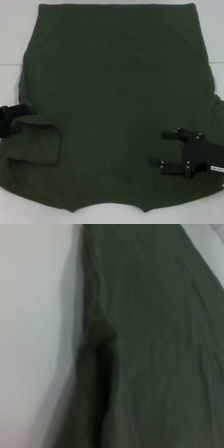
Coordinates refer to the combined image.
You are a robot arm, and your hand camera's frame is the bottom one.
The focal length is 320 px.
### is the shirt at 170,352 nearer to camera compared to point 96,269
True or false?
false

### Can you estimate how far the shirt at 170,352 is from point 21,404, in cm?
It's about 22.2 cm.

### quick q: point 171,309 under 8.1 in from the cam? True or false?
false

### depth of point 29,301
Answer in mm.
Roughly 227 mm from the viewpoint.

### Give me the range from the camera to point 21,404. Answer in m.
Maybe 0.190 m.

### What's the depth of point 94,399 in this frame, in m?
It's about 0.229 m away.

